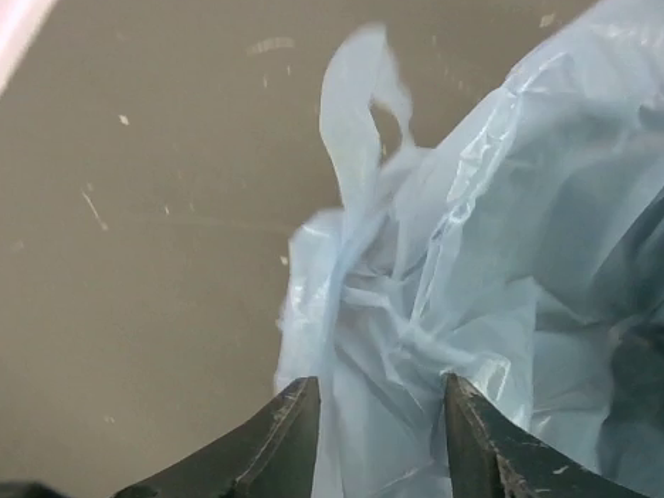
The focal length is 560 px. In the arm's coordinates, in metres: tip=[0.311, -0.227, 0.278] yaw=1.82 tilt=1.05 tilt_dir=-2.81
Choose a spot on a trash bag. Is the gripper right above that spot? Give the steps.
Trash bag: pixel (600, 254)
Spot straight below the gripper: (384, 393)
Offset right in the image ≈ 0.079 m
Offset up in the image ≈ 0.057 m
Image right, in the arm's axes = (cos(yaw), sin(yaw)) = (cos(1.82), sin(1.82)) = (-0.247, 0.969)
Image up, in the arm's axes = (-sin(yaw), cos(yaw)) = (-0.969, -0.247)
Move = offset right × image right + offset up × image up = 0.079 × (-0.247, 0.969) + 0.057 × (-0.969, -0.247) = (-0.075, 0.062) m
Target = tip + move = (0.311, -0.227) + (-0.075, 0.062) = (0.236, -0.165) m
Distance to move = √((-0.075)² + 0.062²) = 0.097 m
Lined up (within 0.02 m)? 0.097 ≥ 0.02, so no
